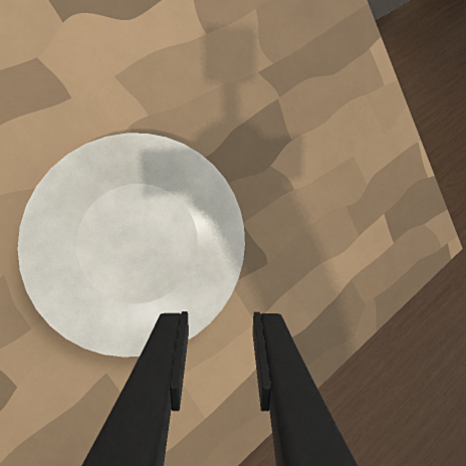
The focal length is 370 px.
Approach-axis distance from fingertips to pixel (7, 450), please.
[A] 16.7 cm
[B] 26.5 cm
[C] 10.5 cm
[C] 10.5 cm
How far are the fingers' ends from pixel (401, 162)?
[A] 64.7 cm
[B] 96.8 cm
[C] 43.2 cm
[C] 43.2 cm
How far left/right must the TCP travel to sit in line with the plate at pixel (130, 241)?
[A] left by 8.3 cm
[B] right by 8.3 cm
[A] left by 8.3 cm
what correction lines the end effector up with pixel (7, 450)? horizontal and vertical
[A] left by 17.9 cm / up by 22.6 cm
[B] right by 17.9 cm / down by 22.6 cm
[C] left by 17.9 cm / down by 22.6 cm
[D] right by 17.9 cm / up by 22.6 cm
[C] left by 17.9 cm / down by 22.6 cm
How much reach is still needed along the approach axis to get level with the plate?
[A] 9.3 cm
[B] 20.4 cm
[B] 20.4 cm
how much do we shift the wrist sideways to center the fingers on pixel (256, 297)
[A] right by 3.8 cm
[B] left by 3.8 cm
[A] right by 3.8 cm
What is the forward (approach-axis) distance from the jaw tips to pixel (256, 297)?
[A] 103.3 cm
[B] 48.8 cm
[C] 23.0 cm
[C] 23.0 cm
